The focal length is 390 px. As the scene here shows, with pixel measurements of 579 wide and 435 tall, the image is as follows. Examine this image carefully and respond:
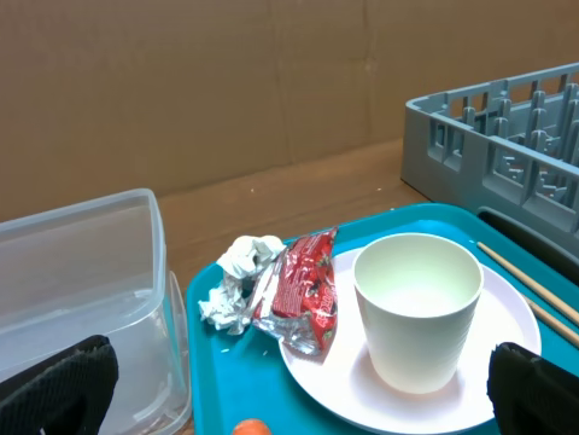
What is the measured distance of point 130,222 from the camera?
0.365 meters

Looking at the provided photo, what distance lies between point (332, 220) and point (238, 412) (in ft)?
0.844

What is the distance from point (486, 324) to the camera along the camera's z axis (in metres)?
0.292

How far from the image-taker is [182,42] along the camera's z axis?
1.727ft

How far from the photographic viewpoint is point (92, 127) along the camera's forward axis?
1.781 ft

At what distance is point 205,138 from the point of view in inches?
23.19

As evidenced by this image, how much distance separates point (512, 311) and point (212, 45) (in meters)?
0.478

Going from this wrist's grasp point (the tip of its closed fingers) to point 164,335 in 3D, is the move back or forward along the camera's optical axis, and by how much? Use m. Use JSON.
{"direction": "forward", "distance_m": 0.143}

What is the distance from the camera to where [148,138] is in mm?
568

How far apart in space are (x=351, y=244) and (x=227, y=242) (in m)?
0.147

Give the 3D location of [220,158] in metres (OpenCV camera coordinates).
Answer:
(-0.106, -0.090, 0.609)

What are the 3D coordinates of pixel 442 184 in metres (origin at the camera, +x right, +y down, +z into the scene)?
(0.178, -0.039, 0.452)

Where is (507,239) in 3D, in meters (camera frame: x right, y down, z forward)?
(0.203, 0.021, 0.357)

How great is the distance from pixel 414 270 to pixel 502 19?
59.2 centimetres

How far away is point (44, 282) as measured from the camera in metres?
0.369

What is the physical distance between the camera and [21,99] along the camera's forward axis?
0.508 meters

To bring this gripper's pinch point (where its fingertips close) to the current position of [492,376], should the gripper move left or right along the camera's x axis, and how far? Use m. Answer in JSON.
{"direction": "right", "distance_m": 0.047}

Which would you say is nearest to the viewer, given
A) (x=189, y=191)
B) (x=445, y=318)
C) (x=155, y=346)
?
(x=445, y=318)

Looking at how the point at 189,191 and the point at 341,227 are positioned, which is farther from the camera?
the point at 189,191

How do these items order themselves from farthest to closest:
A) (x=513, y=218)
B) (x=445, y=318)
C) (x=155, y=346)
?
1. (x=513, y=218)
2. (x=155, y=346)
3. (x=445, y=318)

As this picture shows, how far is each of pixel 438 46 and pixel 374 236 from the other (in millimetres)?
389

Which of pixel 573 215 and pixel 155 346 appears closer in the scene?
pixel 155 346

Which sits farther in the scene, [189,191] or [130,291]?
[189,191]

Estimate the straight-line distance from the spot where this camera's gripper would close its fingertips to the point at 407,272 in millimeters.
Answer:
179

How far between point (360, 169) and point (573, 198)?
313 mm

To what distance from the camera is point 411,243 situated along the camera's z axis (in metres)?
0.253

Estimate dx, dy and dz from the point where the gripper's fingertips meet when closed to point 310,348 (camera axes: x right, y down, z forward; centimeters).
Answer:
(1.3, 6.2, 19.0)
